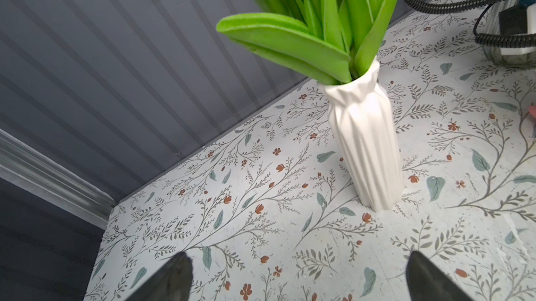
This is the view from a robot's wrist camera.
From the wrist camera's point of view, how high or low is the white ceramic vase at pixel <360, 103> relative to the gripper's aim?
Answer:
1.9 cm up in the wrist view.
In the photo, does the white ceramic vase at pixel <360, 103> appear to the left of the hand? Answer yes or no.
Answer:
no
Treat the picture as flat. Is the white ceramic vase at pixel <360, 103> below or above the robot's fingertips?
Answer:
In the picture, the white ceramic vase at pixel <360, 103> is above the robot's fingertips.
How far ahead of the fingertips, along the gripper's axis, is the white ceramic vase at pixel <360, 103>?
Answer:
12.0 cm along the approach axis.
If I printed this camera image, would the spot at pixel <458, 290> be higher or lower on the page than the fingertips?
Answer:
In the camera image, the spot at pixel <458, 290> appears lower than the fingertips.
